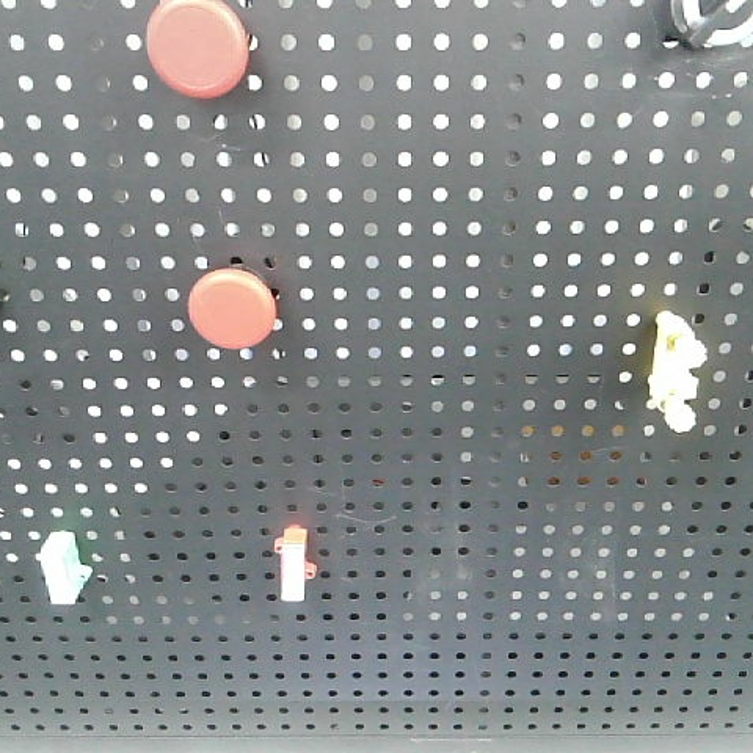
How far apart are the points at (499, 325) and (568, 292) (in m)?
0.04
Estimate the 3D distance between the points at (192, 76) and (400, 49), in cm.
8.6
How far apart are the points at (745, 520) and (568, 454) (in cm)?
11.3
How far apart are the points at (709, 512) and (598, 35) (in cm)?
25.8
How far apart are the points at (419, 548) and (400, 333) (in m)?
0.13
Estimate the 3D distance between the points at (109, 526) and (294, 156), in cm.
23.3
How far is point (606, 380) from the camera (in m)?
0.39
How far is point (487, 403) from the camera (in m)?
0.40
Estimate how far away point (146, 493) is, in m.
0.42
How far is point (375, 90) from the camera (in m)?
0.33
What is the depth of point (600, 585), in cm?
45.0
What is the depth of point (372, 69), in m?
0.32
